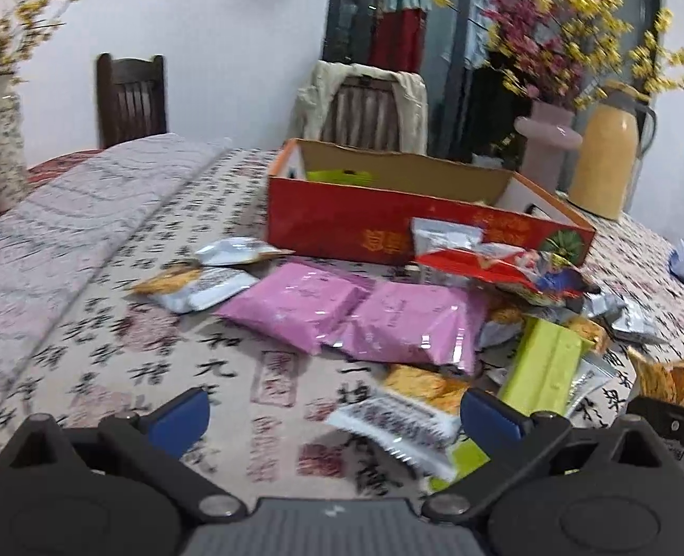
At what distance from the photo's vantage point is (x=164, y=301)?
25.9 centimetres

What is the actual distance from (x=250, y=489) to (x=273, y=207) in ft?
0.769

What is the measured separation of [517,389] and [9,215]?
0.518m

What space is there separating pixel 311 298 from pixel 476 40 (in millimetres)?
2720

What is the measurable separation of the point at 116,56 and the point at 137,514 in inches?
46.15

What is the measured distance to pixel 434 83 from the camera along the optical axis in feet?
7.182

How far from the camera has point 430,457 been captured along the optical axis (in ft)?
0.509

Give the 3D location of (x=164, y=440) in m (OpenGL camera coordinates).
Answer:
(-0.050, -0.045, -0.096)

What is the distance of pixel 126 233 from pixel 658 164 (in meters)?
3.287

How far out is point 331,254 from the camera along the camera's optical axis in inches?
13.92

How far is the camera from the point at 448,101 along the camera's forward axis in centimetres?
209.9

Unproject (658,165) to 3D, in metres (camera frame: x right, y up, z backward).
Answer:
(2.390, 0.876, -2.171)

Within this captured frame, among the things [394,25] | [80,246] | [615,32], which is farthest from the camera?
[394,25]

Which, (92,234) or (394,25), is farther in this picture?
(394,25)

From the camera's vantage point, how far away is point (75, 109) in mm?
707

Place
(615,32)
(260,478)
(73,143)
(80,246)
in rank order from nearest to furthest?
(260,478), (80,246), (615,32), (73,143)

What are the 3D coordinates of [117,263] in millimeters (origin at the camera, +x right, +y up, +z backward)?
(-197, 14, -307)

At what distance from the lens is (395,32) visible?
1.395 metres

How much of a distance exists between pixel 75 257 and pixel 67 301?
0.225 ft

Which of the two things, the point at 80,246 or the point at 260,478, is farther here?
the point at 80,246

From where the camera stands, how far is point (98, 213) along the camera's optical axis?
383 millimetres

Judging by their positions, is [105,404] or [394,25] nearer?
[105,404]

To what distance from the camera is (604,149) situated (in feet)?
2.226
